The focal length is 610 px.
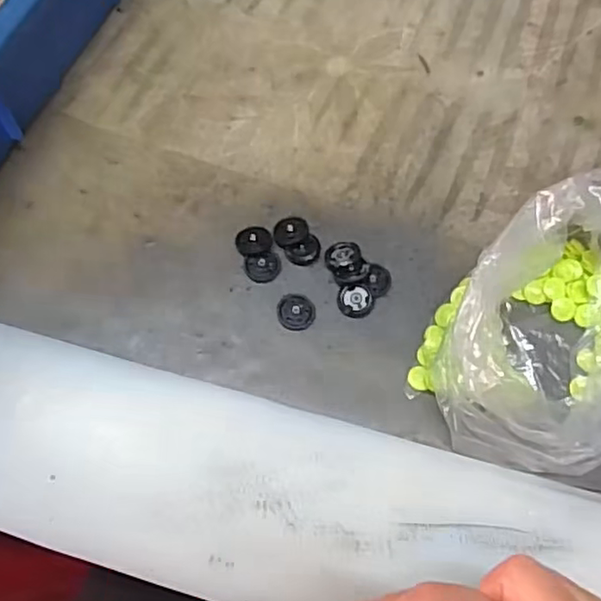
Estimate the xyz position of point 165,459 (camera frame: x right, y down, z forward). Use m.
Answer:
(-0.065, 0.076, 0.292)

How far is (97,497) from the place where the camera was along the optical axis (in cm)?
28.4

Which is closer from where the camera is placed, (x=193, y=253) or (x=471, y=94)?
(x=193, y=253)

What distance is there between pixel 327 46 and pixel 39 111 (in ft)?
0.61

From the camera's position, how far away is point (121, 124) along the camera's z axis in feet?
1.24

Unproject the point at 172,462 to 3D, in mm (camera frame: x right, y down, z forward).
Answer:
(-62, 78, 292)

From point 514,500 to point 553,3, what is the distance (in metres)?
0.33

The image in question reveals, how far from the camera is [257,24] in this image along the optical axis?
41.0 centimetres

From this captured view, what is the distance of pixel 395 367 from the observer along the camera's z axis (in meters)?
0.32

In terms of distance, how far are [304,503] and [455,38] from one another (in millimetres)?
314

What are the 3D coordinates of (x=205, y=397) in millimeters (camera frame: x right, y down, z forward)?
(-48, 49, 308)

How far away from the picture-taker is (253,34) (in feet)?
1.33

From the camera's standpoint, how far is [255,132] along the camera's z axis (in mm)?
379

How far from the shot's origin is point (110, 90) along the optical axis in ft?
1.27

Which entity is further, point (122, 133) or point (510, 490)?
point (122, 133)

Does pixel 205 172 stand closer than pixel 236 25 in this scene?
Yes

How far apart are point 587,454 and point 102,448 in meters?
0.23

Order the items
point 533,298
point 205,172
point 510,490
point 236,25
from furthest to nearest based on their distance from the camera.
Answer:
point 236,25 > point 205,172 > point 533,298 > point 510,490

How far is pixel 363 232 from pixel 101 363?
0.526 feet

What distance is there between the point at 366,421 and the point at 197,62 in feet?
0.83

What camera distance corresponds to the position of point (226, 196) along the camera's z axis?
1.190ft

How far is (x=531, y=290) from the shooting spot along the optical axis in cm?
33.6

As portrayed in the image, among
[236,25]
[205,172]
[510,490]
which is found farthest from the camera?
[236,25]
